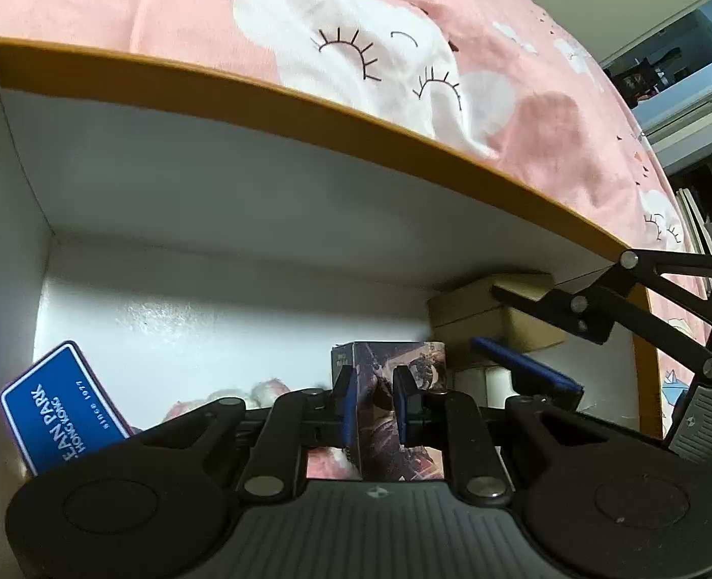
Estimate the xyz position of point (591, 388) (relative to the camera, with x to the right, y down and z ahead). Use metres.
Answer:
(0.145, 0.062, 0.197)

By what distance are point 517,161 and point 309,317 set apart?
0.22 metres

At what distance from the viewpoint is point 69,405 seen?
0.09 m

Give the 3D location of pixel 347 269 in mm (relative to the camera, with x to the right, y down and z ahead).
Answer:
(-4, -10, 194)

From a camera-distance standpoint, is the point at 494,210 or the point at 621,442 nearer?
the point at 621,442

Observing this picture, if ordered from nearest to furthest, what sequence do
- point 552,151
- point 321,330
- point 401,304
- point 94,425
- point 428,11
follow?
point 94,425, point 321,330, point 401,304, point 552,151, point 428,11

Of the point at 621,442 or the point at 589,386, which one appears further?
the point at 589,386

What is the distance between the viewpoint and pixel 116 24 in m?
0.14

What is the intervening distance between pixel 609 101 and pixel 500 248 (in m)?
0.92

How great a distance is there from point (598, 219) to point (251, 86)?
284 millimetres

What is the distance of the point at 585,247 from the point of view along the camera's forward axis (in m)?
0.17

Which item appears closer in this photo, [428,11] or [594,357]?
[594,357]

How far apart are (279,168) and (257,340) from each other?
0.09m

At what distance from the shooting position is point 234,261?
0.17 m

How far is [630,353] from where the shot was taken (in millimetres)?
177

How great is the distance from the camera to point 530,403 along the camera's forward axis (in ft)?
0.30

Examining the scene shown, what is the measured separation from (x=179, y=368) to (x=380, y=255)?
10.4 cm

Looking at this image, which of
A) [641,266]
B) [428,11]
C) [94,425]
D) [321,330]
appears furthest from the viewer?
[428,11]

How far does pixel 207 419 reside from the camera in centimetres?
9.0

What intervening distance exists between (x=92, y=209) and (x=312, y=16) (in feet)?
0.67

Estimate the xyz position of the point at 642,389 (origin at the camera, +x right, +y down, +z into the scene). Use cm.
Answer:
(16.3, 5.8, 16.5)

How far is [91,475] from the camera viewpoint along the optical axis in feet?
0.17

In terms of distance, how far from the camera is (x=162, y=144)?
0.284ft
